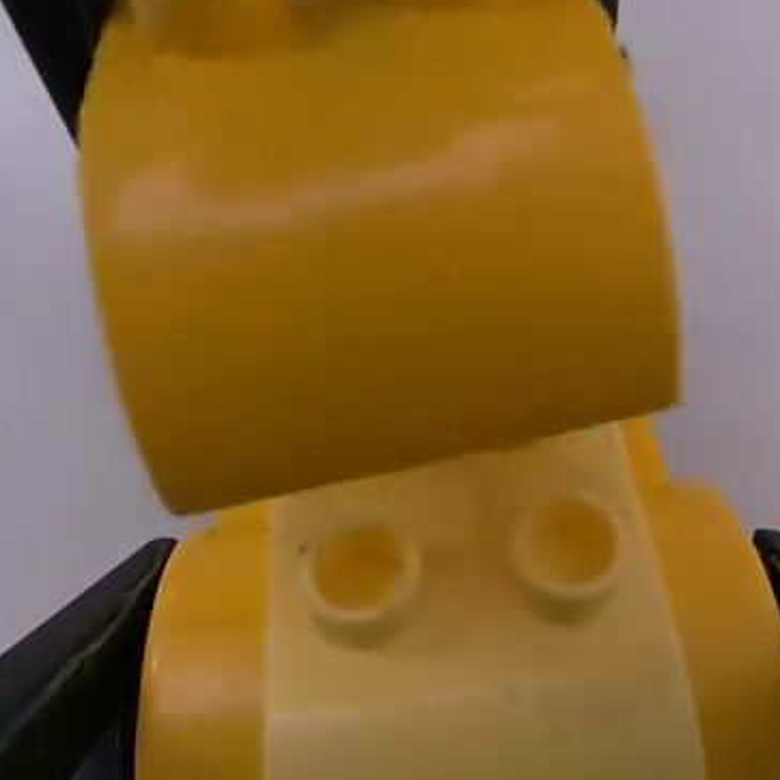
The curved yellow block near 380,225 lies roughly 5.9 cm from the fingertips.
